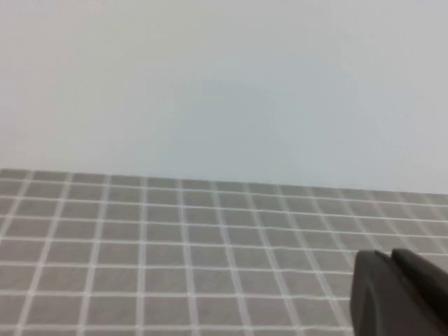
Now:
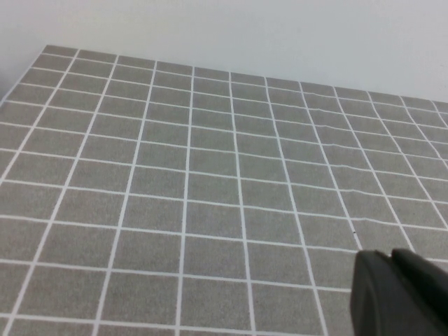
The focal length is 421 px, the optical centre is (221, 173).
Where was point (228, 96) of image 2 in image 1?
[179, 204]
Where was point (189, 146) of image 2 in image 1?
[141, 264]
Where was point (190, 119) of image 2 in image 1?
[142, 234]
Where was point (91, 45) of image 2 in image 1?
[45, 165]
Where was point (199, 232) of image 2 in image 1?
out of view
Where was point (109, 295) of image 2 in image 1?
out of view
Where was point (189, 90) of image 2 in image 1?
[141, 202]
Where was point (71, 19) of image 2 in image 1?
[24, 144]
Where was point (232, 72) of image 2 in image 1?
[182, 178]
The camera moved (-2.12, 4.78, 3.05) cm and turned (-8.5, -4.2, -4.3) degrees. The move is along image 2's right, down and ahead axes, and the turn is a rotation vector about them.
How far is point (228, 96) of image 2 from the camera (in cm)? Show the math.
In image 1: (179, 204)
Lens distortion: small
Without the rotation = (179, 204) rotated by (8.5, 4.2, 4.3) degrees = (210, 139)
Shift in y = 139 - 96 = 43 px
Pixels from centre = 139 - 173 = -34 px
Depth = (focal length * move down - pixels from centre * move ahead) / shift = (421 * 4.78 - (-34) * 3.05) / 43 = (2012.38 - (-103.7)) / 43 = 2116.08 / 43 = 49.2 cm
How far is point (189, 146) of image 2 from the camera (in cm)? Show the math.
In image 1: (141, 264)
Lens distortion: small
Without the rotation = (141, 264) rotated by (8.5, 4.2, 4.3) degrees = (170, 195)
Shift in y = 195 - 146 = 49 px
Pixels from centre = 195 - 173 = 22 px
Depth = (focal length * move down - pixels from centre * move ahead) / shift = (421 * 4.78 - 22 * 3.05) / 49 = (2012.38 - 67.1) / 49 = 1945.28 / 49 = 39.7 cm
